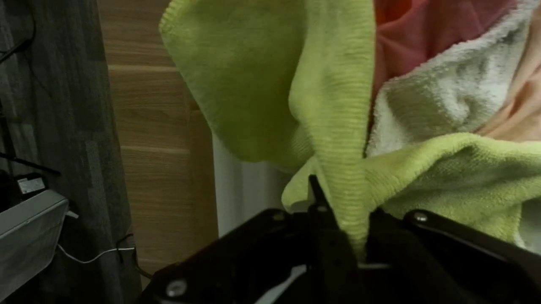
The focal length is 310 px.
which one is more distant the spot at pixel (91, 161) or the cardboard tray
I can't spot any cardboard tray.
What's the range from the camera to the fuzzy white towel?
Somewhere near 6.9 inches.
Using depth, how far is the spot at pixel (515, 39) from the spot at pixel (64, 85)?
roughly 70.3 inches
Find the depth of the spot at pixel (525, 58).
7.0 inches.
